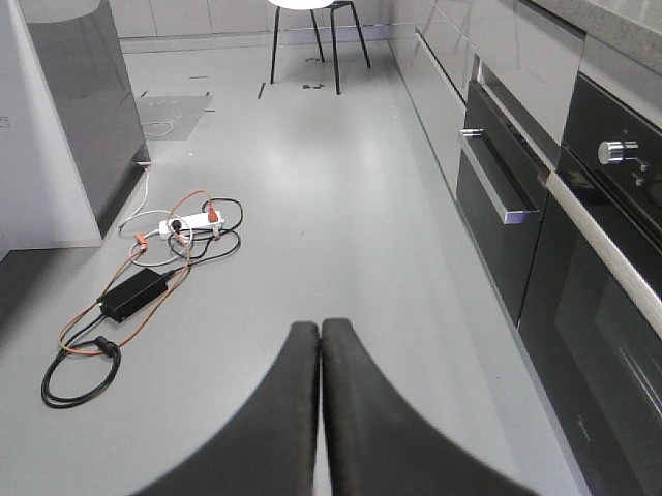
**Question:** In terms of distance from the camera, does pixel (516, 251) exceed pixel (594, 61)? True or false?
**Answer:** True

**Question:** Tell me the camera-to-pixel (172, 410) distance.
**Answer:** ~3.9 feet

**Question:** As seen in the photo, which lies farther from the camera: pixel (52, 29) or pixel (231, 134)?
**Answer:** Pixel (231, 134)

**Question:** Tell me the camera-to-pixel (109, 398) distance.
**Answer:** ~4.0 feet

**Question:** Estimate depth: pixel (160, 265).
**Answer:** ~5.4 feet

